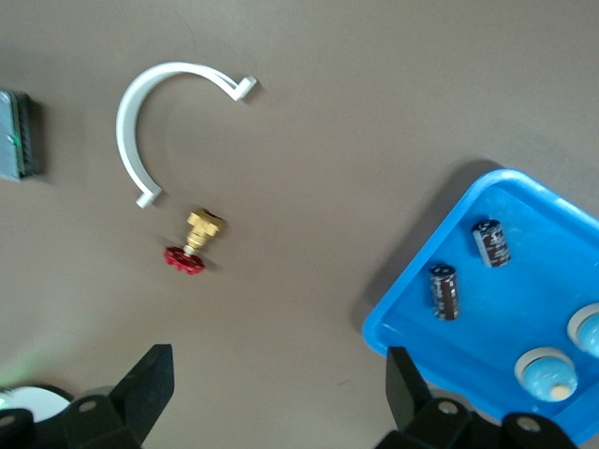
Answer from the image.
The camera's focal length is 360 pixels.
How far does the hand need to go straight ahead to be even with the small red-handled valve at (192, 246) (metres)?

0.272 m

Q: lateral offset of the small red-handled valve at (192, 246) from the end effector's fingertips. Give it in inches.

left by 4.8 in

